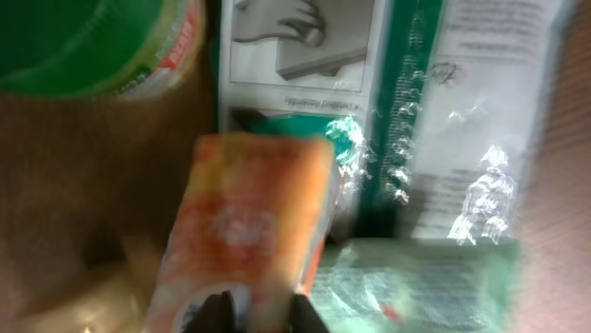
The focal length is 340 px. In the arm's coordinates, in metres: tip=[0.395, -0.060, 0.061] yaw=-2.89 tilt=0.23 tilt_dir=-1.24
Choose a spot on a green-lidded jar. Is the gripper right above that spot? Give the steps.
Green-lidded jar: pixel (38, 47)
Spot straight below the gripper: (250, 314)
Offset right in the picture ≈ -0.042 m
Offset up in the picture ≈ 0.066 m
Picture right, in the arm's axes = (cos(yaw), sin(yaw)) = (cos(-2.89), sin(-2.89)) = (-0.969, -0.249)
Picture up, in the arm's axes = (-sin(yaw), cos(yaw)) = (0.249, -0.969)
Move = offset right × picture right + offset up × picture up = -0.042 × (-0.969, -0.249) + 0.066 × (0.249, -0.969) = (0.057, -0.053) m
New position = tip + move = (0.395, -0.060) + (0.057, -0.053) = (0.452, -0.113) m
Length of the move = √(0.057² + (-0.053)²) = 0.078 m
Lined up (within 0.02 m)? 0.078 ≥ 0.02, so no
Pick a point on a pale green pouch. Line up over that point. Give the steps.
Pale green pouch: pixel (412, 298)
Spot straight below the gripper: (250, 314)
Offset right in the picture ≈ 0.058 m
Offset up in the picture ≈ -0.010 m (measured in the arm's xy plane; from this camera angle, the point appears above the landing spot)
Picture right, in the arm's axes = (cos(yaw), sin(yaw)) = (cos(-2.89), sin(-2.89)) = (-0.969, -0.249)
Picture up, in the arm's axes = (-sin(yaw), cos(yaw)) = (0.249, -0.969)
Move = offset right × picture right + offset up × picture up = 0.058 × (-0.969, -0.249) + (-0.010) × (0.249, -0.969) = (-0.059, -0.005) m
New position = tip + move = (0.395, -0.060) + (-0.059, -0.005) = (0.336, -0.065) m
Length of the move = √((-0.059)² + (-0.005)²) = 0.059 m
Lined up already (within 0.02 m)? 0.059 ≥ 0.02, so no
